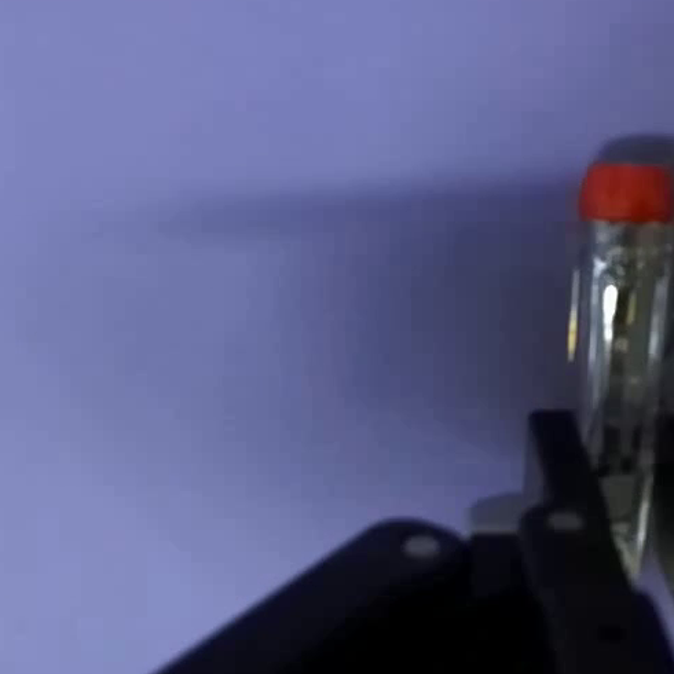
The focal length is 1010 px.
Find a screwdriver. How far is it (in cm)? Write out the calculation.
Position in the image: (626, 297)
Edge pixels: (568, 349), (668, 357)
Span in pixels = sqrt((668 - 568)^2 + (357 - 349)^2) = 100 px
Actual span: about 1.7 cm
Distance from the camera = focal length * actual span / span in pixels = 1010 * 1.7 / 100 = 17.2 cm
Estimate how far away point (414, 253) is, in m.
0.174
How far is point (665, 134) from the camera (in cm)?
16.7
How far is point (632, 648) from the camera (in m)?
0.095
